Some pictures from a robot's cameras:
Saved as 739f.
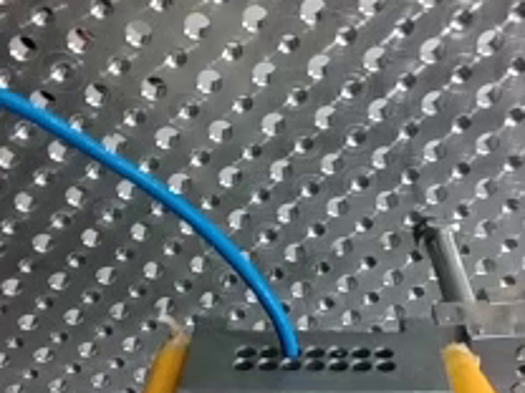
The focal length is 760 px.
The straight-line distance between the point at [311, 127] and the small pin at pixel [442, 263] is 7.2 centimetres.
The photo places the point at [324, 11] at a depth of 25.9 centimetres.
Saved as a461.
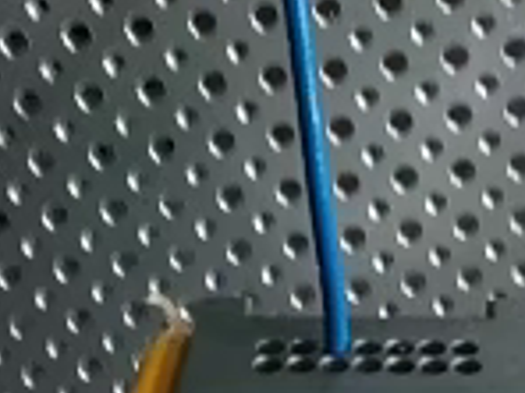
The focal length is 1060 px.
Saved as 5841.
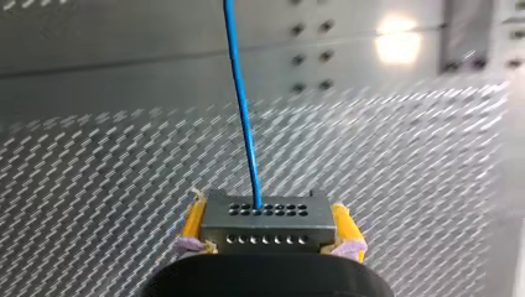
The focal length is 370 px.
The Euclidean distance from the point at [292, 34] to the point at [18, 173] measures 35.6 centimetres.
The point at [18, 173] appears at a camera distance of 44.1 centimetres.
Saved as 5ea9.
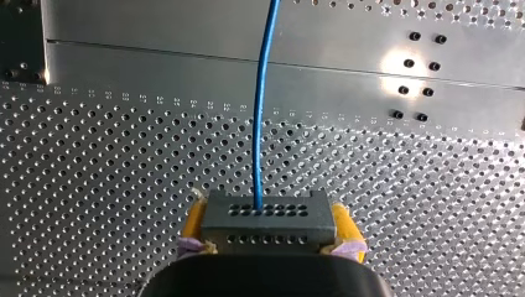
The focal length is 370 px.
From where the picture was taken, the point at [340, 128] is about 45.7 centimetres away.
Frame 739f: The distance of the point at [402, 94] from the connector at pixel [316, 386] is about 18.1 centimetres.
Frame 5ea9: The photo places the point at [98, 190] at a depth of 47.9 centimetres.
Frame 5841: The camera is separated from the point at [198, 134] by 43.4 centimetres.
